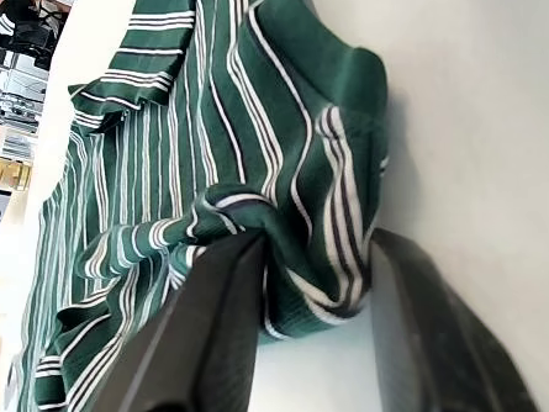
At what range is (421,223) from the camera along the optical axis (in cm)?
9.3

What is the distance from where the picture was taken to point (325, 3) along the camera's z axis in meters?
0.138

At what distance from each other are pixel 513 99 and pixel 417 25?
0.040m

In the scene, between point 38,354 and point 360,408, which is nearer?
point 360,408

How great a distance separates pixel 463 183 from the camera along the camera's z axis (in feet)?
0.287

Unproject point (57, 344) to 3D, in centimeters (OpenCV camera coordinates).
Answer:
(-11.1, 7.1, 20.3)

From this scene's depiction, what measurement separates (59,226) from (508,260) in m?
0.380

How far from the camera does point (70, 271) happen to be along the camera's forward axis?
284mm

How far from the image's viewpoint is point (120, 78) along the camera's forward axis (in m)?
0.266

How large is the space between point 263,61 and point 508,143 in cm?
8.8

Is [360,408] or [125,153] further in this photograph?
[125,153]

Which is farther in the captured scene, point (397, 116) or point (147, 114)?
point (147, 114)

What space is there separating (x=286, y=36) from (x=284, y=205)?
0.217 ft

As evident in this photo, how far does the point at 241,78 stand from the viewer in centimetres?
14.6

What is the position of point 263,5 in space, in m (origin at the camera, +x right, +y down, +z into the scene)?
(-0.004, -0.079, 0.147)

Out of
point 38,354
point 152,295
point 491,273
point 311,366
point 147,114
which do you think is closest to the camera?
point 491,273

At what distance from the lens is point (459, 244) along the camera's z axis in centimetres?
8.5

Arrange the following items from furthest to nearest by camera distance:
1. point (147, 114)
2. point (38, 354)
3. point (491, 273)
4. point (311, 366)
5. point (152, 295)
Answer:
point (38, 354), point (147, 114), point (152, 295), point (311, 366), point (491, 273)

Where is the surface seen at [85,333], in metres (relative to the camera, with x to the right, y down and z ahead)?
(-0.095, 0.065, 0.199)

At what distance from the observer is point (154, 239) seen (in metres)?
0.151

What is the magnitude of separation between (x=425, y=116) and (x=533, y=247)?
0.140 feet

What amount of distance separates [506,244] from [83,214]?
11.68 inches

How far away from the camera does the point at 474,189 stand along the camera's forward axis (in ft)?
0.280
